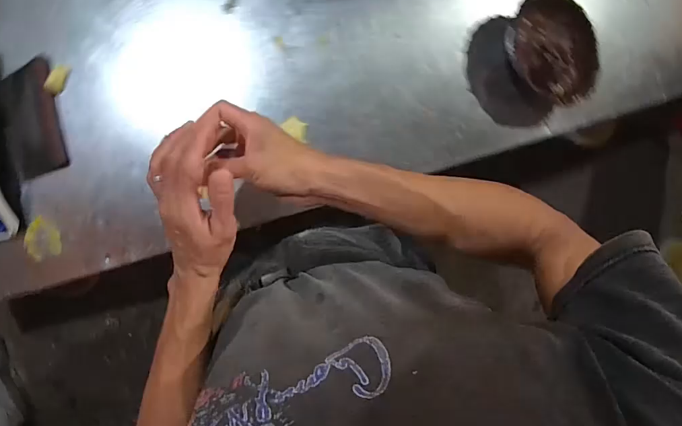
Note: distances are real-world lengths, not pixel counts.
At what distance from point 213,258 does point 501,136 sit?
20.86 inches

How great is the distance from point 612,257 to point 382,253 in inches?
12.88

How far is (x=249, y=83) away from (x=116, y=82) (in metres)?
0.223

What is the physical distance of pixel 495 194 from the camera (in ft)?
1.256

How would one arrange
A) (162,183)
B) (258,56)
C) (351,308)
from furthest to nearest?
(258,56), (162,183), (351,308)

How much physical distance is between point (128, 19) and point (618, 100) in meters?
0.968

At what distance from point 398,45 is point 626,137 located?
1931mm

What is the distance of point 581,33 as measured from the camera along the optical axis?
62.5 centimetres

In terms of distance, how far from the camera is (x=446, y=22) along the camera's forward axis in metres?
0.639

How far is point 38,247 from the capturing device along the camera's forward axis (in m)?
0.573

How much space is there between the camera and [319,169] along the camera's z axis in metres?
0.381

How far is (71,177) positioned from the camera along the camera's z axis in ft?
1.901

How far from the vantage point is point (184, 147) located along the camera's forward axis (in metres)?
0.340

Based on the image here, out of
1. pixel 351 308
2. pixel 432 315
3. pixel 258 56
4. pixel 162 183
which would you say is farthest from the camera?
pixel 258 56

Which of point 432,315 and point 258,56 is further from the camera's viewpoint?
point 258,56

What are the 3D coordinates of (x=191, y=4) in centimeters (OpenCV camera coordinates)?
(-23.6, -33.6, 57.3)

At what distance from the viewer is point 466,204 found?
0.381m

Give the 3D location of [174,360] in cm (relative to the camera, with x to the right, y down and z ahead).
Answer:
(-16.5, 15.1, 37.5)

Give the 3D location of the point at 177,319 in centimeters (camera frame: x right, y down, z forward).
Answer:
(-16.3, 10.9, 38.4)

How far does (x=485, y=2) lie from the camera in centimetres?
64.0

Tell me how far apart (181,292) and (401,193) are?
0.234 m
